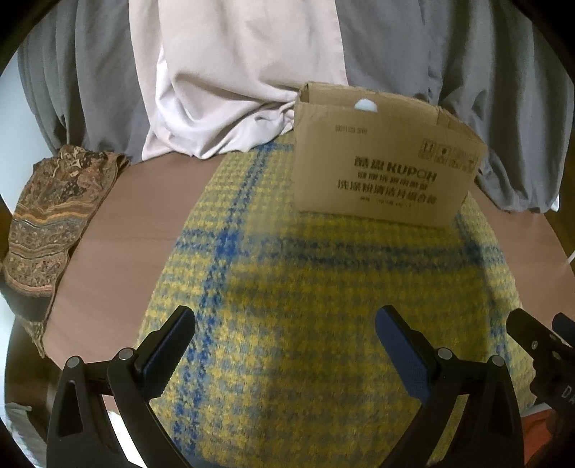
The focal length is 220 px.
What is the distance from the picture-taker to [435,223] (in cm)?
26.5

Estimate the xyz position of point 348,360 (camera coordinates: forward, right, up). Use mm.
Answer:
(180, 58, -107)

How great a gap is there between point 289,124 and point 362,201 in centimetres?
32.9

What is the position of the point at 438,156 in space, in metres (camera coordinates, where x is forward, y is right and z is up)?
(0.189, 0.170, 0.098)

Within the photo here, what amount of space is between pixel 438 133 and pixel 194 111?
42.8 centimetres

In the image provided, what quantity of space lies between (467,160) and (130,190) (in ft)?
1.96

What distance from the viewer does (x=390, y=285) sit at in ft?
0.74

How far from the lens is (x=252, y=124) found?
0.42 m

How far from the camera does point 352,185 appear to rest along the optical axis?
25.1 cm

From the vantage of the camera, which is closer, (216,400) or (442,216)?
(216,400)

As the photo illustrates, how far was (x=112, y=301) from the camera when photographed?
0.744 ft

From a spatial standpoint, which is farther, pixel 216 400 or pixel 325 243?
pixel 325 243

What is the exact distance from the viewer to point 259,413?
0.498 feet

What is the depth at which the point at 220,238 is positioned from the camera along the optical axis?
28.2cm

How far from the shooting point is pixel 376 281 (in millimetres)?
231

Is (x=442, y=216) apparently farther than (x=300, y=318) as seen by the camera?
Yes

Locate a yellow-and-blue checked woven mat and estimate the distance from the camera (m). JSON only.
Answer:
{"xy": [323, 295], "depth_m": 0.225}

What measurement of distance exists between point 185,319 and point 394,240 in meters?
0.26
